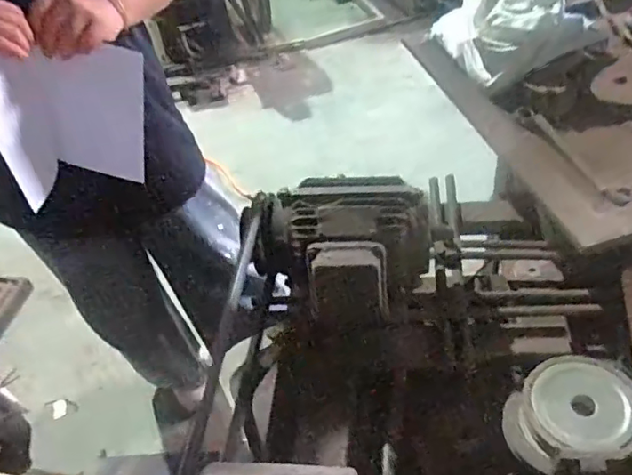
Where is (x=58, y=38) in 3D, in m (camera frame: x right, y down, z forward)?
(-0.358, -0.271, 0.866)

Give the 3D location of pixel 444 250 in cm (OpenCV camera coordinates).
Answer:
(23.0, 2.7, 95.3)

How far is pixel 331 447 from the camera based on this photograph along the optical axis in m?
0.795

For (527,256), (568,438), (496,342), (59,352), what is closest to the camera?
(568,438)

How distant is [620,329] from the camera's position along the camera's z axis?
0.828m

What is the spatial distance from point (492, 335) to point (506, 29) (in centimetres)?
59.1

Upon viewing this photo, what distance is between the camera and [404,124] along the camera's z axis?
257.5cm

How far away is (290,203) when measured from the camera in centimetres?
82.9

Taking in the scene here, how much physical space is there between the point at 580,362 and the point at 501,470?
7.84 inches

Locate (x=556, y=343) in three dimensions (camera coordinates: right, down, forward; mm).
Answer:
(371, 164, 800)

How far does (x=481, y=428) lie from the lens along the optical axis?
79.5cm

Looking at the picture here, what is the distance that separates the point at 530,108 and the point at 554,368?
551 mm

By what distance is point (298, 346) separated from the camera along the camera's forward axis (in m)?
0.901

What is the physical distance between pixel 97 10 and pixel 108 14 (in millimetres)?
17

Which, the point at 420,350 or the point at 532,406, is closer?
the point at 532,406

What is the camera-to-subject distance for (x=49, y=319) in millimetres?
2085

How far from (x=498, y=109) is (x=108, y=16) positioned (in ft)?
2.237

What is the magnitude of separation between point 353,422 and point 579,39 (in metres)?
0.860

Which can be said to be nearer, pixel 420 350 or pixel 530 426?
pixel 530 426

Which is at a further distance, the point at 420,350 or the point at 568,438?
the point at 420,350

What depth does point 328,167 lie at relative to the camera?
2.692 metres

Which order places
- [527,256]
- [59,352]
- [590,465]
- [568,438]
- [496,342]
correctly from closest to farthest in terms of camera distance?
[590,465], [568,438], [496,342], [527,256], [59,352]

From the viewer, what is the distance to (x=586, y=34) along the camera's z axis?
1108 millimetres
